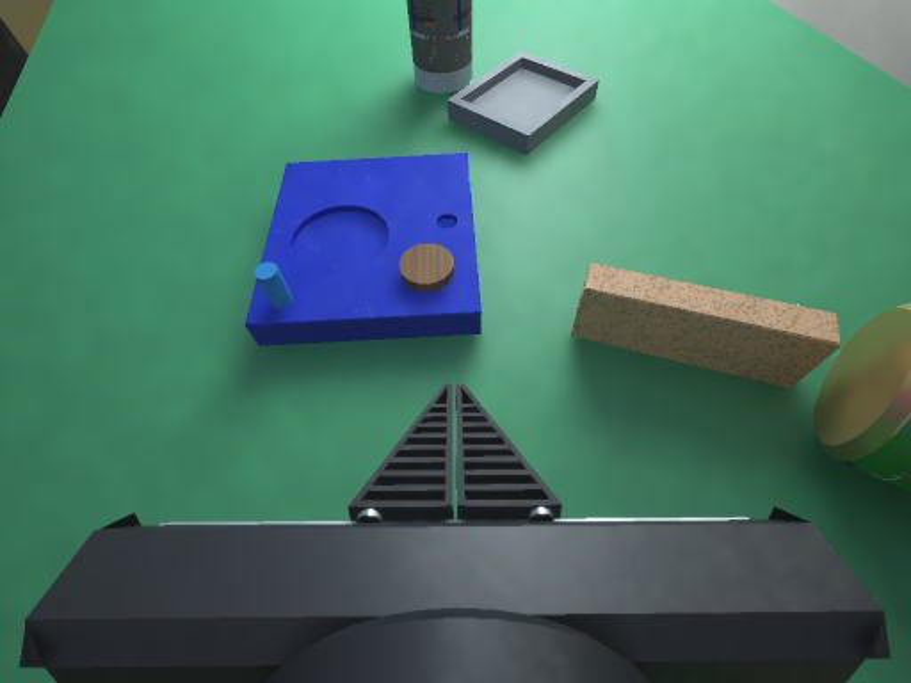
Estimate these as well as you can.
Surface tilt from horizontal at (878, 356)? about 90°
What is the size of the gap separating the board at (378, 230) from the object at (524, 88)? about 4.2 centimetres
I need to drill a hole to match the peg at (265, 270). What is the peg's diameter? about 1.1 centimetres
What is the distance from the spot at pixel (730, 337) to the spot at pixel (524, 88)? about 25.3 centimetres
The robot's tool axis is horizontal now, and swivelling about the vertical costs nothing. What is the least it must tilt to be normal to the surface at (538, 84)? about 88°
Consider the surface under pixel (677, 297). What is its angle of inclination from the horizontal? about 1°
